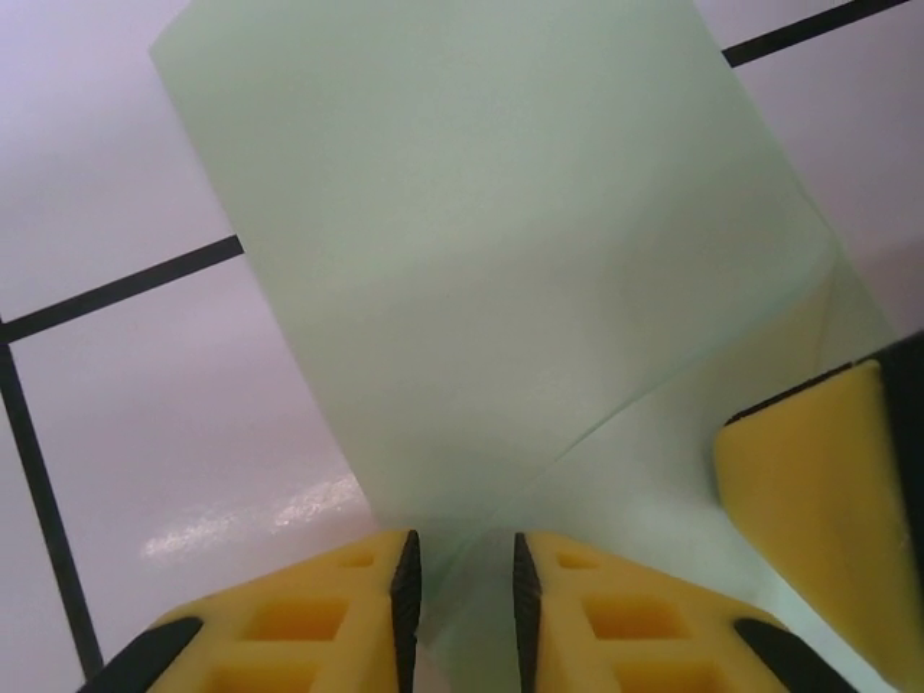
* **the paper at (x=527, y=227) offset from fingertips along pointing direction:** 3 centimeters
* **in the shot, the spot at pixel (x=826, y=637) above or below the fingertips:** Below
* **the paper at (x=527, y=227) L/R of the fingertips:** Right
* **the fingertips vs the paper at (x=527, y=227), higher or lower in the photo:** Lower
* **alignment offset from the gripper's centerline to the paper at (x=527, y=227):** 1 centimeter right / 5 centimeters up
